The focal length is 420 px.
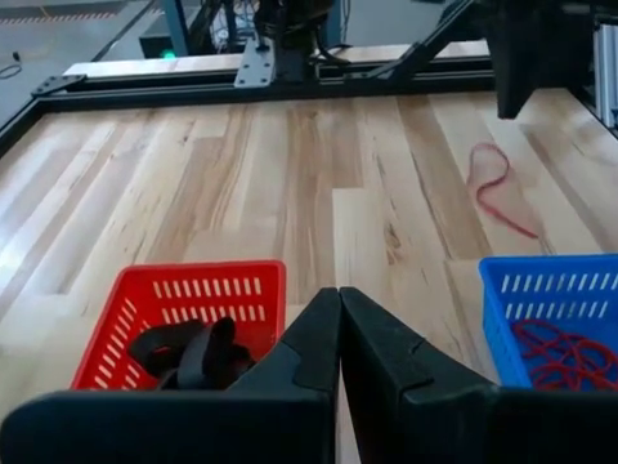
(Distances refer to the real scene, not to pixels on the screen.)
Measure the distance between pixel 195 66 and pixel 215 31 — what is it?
206.8cm

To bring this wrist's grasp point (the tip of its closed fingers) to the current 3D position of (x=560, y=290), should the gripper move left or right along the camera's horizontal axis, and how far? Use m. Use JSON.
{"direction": "right", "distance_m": 0.158}

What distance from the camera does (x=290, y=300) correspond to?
32.4cm

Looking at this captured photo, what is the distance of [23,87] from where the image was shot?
294.6cm

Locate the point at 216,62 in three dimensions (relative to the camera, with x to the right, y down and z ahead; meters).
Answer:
(-0.148, -0.271, 0.666)

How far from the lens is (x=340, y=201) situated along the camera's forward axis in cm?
40.9

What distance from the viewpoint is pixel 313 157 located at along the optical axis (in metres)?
0.468

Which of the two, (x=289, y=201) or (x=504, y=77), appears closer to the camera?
(x=504, y=77)

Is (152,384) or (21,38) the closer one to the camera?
(152,384)

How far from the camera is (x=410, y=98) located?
55.9cm

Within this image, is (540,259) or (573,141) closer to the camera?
(540,259)

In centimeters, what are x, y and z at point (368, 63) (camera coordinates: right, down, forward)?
(8.6, -24.3, 60.4)

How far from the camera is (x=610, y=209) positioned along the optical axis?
378mm

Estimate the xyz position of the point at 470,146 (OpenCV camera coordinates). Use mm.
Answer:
(180, -95, 466)

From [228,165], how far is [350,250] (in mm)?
188

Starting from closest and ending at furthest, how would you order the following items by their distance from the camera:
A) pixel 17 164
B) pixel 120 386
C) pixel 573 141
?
pixel 120 386 → pixel 573 141 → pixel 17 164

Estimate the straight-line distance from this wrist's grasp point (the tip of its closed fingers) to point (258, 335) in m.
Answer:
0.200

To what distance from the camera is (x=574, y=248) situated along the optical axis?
13.64 inches

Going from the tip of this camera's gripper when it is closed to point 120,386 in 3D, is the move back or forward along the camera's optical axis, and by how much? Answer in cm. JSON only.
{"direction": "forward", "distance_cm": 14.4}

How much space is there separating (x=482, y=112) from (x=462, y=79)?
0.216 ft

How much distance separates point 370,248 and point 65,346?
0.821 feet

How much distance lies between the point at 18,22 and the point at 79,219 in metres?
4.890

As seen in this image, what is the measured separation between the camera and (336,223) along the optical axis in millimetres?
387

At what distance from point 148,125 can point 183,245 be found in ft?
0.817

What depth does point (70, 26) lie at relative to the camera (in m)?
3.884

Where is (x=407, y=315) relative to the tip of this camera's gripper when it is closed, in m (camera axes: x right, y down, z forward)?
(0.064, 0.041, 0.199)

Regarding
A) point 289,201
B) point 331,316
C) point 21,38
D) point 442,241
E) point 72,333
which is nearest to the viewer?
point 331,316
